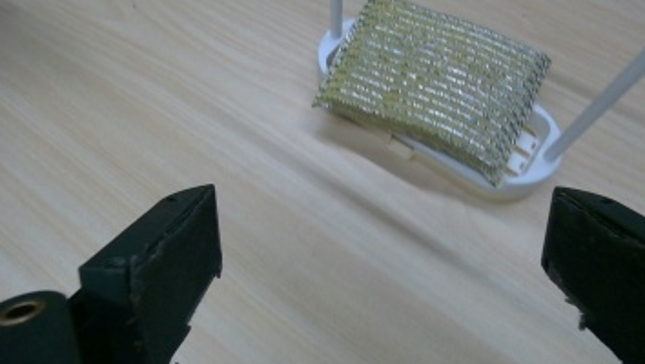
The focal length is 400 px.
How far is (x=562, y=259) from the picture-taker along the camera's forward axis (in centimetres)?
8.4

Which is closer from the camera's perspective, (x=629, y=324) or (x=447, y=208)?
(x=629, y=324)

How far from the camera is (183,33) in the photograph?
1.024 feet

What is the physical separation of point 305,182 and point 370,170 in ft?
0.140

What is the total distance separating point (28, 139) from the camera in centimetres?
27.3

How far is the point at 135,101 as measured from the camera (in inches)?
11.22

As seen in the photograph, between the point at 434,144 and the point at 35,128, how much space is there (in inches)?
10.40

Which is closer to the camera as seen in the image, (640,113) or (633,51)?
(640,113)

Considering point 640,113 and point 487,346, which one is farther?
point 640,113

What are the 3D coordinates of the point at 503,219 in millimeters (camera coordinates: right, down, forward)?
(111, 23, 236)

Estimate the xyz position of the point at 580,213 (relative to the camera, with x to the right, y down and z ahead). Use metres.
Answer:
(0.053, 0.006, 0.077)

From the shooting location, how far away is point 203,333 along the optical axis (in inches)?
8.50

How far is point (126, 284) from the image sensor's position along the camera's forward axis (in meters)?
0.063

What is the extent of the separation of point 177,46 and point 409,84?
0.182 meters

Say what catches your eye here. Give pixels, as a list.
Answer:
- white wire rack (516,175)

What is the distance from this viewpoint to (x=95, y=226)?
245mm

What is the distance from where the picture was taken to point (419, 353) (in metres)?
0.206

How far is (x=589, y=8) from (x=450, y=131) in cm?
21.0
